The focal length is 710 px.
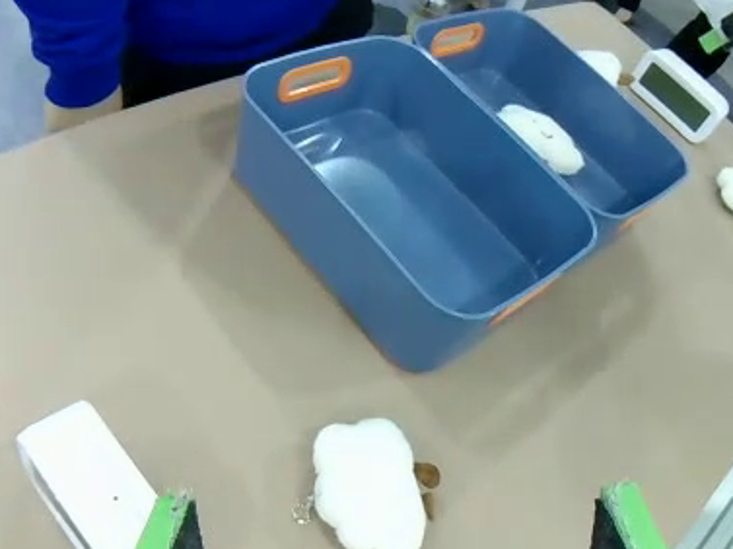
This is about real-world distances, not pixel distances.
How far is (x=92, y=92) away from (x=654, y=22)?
3.464 m

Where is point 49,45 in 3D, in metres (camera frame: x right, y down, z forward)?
(-0.288, -0.210, 0.576)

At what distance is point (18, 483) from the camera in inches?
15.84

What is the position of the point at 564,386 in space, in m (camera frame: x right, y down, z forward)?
(0.169, 0.095, 0.580)

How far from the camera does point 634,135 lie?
2.369 feet

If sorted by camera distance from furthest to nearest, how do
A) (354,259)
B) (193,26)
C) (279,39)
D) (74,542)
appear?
1. (279,39)
2. (193,26)
3. (354,259)
4. (74,542)

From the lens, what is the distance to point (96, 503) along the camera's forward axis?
34.6 cm

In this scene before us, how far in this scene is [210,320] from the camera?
0.516 metres

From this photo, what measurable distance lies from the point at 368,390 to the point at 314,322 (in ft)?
0.225

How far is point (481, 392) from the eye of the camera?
0.550 meters

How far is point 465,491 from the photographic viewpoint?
0.494 metres

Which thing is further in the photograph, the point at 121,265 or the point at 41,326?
the point at 121,265

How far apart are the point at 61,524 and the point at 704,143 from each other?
3.019 ft

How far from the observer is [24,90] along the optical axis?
5.833 ft

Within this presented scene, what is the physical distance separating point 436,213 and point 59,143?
346mm

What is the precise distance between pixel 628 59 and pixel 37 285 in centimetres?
88.2

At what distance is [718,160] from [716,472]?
1.670 ft

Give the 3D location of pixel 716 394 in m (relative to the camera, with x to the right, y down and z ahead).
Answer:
(0.346, 0.115, 0.631)

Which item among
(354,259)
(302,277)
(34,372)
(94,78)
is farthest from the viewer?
(94,78)

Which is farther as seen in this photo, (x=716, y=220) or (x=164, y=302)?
(x=716, y=220)

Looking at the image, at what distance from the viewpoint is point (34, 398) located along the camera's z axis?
0.440 m

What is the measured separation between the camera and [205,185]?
592 mm

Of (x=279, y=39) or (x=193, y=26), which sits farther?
(x=279, y=39)
